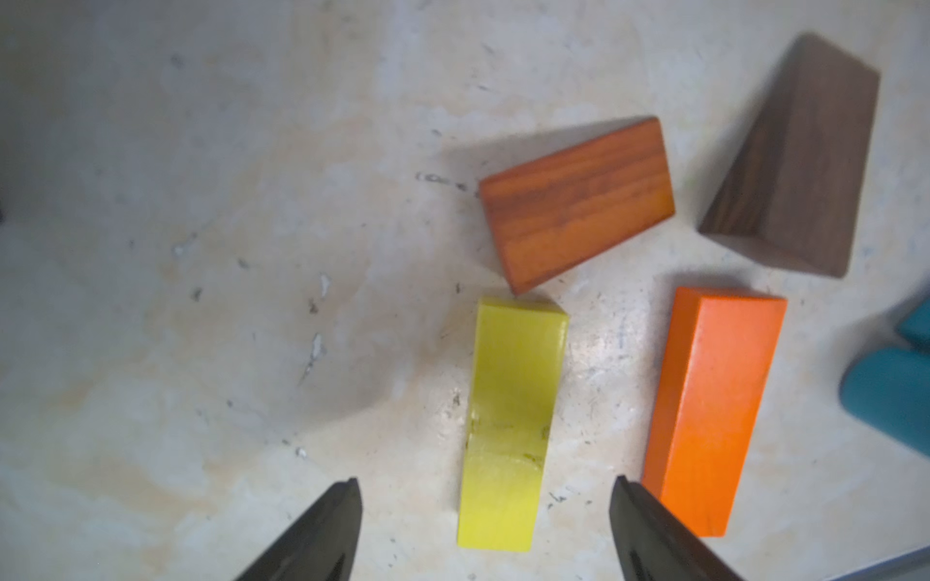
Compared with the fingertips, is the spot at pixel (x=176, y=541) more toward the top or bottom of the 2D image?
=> Bottom
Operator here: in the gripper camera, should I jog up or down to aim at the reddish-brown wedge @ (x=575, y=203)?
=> Up
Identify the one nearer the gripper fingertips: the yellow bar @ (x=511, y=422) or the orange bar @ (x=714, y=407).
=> The yellow bar
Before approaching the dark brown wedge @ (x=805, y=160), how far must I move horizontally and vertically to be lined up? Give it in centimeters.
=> 9.1 cm to the right, 8.2 cm up
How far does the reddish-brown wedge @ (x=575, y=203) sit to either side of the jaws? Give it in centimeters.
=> 2.7 cm to the right
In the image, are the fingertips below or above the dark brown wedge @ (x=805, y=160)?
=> Below
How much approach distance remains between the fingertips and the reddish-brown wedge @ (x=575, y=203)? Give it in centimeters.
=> 2.7 cm
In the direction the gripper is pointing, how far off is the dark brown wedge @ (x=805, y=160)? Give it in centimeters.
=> 3.5 cm
